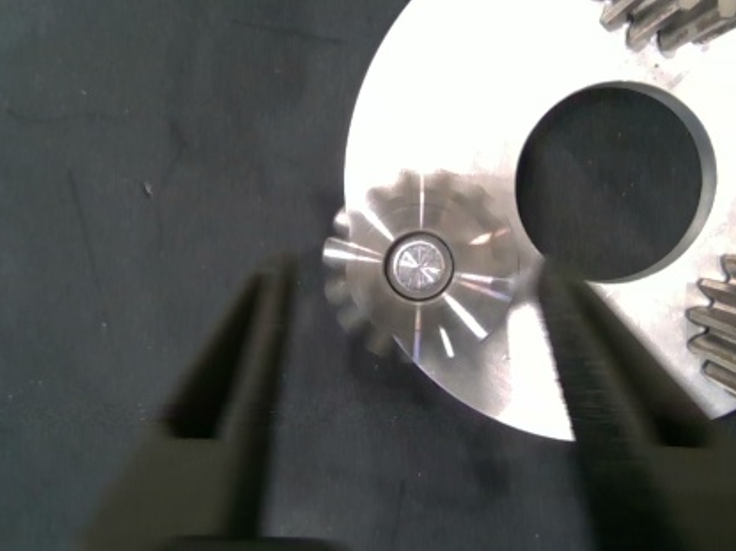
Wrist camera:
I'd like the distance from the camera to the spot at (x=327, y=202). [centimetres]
15.7
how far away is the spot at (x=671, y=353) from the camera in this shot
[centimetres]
15.1
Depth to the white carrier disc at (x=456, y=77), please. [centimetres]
14.7
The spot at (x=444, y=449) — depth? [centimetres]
16.5
